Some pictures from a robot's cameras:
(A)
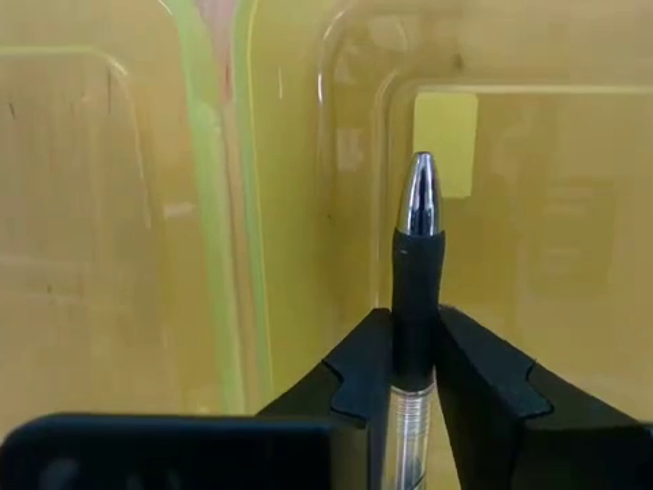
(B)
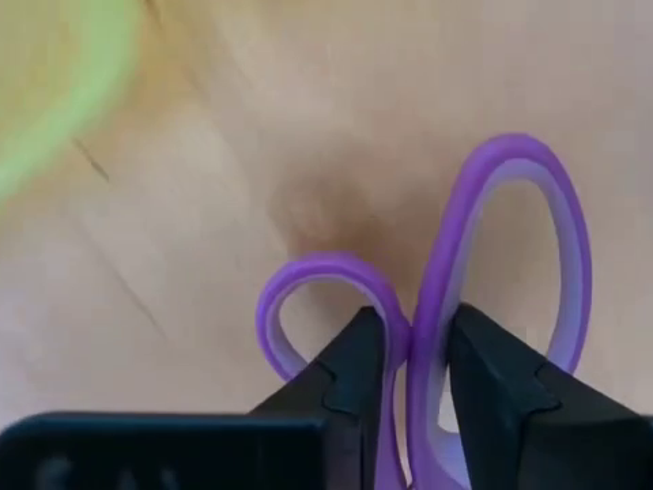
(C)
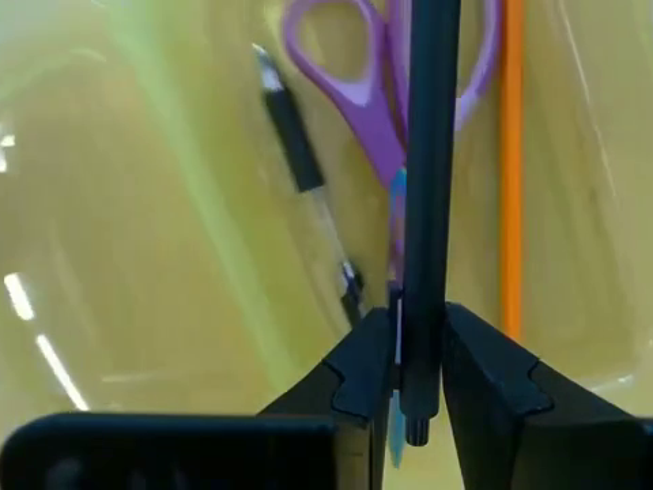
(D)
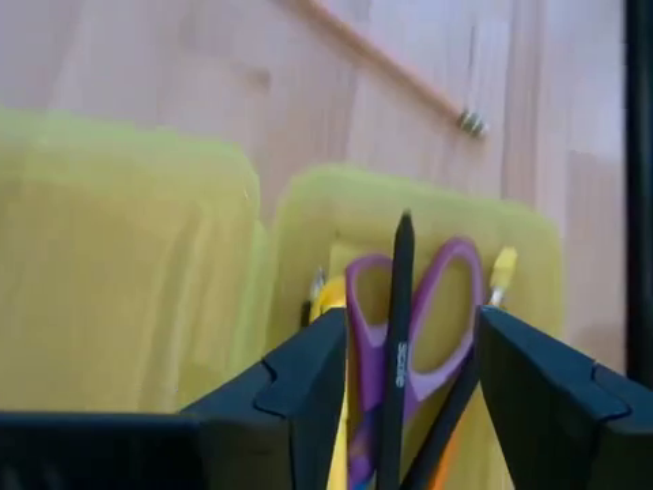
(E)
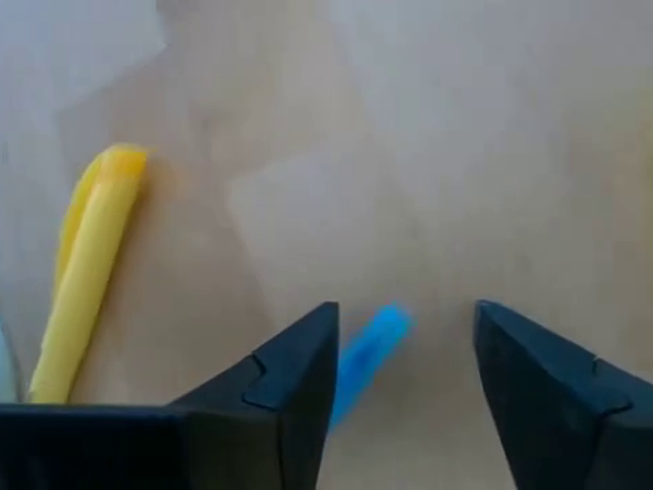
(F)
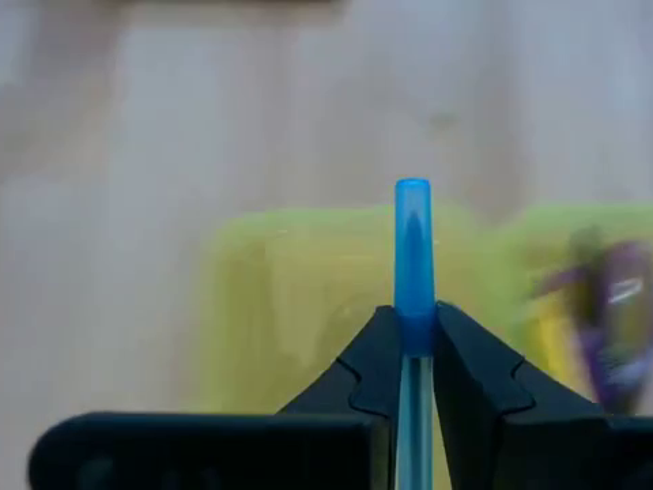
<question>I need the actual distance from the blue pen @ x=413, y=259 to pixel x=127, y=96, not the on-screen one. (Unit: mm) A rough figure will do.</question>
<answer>The distance is about 208 mm.</answer>
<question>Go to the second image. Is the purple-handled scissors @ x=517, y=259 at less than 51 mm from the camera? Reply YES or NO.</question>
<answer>NO</answer>
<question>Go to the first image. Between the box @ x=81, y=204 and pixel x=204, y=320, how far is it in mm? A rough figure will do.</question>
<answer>roughly 44 mm</answer>
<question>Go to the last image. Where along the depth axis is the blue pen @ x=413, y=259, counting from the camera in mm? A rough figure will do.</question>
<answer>I'd estimate 100 mm.</answer>
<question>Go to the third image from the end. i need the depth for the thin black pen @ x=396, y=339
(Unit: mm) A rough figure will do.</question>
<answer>It's about 203 mm away.</answer>
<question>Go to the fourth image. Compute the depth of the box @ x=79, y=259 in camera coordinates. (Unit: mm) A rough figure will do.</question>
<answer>200 mm from the camera.</answer>
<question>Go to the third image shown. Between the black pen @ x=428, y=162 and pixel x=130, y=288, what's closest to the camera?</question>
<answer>The nearer one is the black pen @ x=428, y=162.</answer>
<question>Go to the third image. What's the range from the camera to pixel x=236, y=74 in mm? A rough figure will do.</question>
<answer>Its depth is about 168 mm.</answer>
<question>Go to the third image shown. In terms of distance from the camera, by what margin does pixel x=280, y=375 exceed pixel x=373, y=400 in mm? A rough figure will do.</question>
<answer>My estimate is 126 mm.</answer>
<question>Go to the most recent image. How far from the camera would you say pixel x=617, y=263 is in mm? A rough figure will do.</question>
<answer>Close to 248 mm.</answer>
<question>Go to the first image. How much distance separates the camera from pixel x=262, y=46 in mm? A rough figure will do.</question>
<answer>It's about 105 mm away.</answer>
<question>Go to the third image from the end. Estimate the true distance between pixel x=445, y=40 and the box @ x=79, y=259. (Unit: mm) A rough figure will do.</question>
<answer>About 237 mm apart.</answer>
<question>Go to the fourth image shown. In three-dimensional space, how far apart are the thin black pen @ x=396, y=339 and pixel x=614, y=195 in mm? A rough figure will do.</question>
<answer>They're about 187 mm apart.</answer>
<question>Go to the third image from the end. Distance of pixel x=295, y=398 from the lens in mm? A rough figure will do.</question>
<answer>Pixel x=295, y=398 sits about 63 mm away.</answer>
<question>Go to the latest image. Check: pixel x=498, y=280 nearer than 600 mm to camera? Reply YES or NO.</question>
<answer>YES</answer>
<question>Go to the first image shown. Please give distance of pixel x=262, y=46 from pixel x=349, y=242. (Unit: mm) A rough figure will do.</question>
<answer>Around 52 mm.</answer>
